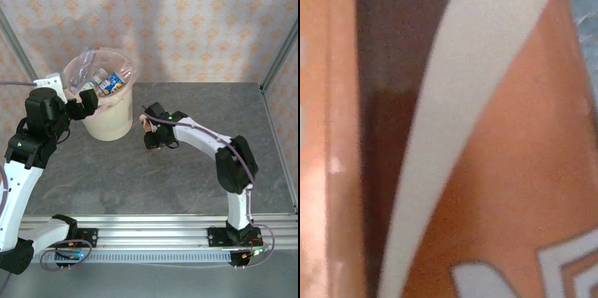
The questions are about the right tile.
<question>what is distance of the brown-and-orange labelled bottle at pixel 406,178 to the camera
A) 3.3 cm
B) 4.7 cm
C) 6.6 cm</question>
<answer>B</answer>
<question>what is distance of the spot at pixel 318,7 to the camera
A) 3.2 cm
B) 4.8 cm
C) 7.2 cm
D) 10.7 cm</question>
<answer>B</answer>
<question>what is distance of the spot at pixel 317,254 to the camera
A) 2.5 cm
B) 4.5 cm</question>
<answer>B</answer>
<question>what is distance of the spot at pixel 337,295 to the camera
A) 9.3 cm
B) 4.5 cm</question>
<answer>B</answer>
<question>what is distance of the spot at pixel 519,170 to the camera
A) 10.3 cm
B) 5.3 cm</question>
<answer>B</answer>
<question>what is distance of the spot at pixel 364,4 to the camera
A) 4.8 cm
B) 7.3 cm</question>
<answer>A</answer>
